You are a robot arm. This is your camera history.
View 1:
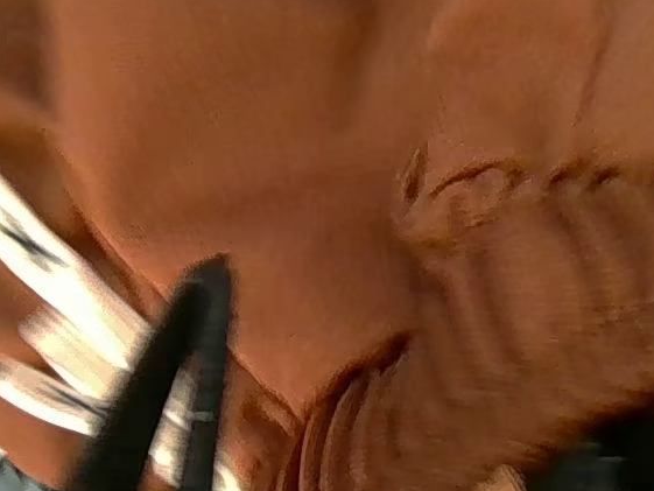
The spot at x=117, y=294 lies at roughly 153 mm from the camera.
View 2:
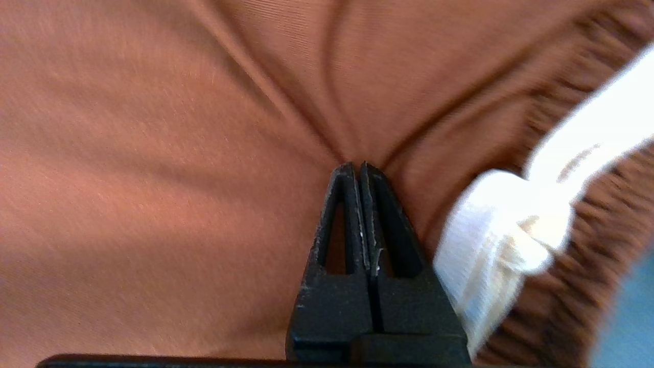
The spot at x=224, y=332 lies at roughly 133 mm from the camera.
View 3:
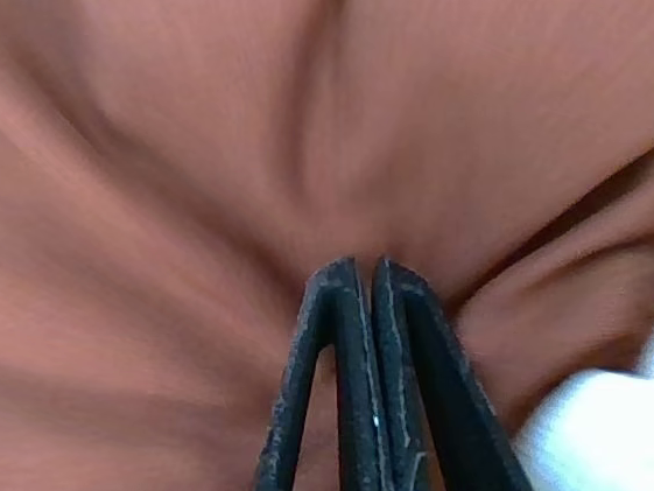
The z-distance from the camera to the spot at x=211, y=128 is 131 mm.
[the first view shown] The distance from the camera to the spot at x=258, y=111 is 152 mm.
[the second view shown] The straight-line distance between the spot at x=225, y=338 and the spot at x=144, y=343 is 33 mm.
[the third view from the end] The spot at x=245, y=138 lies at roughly 151 mm from the camera.
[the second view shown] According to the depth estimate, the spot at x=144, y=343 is 132 mm from the camera.
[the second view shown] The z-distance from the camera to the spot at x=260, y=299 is 128 mm.
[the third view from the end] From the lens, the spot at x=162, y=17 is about 149 mm away.
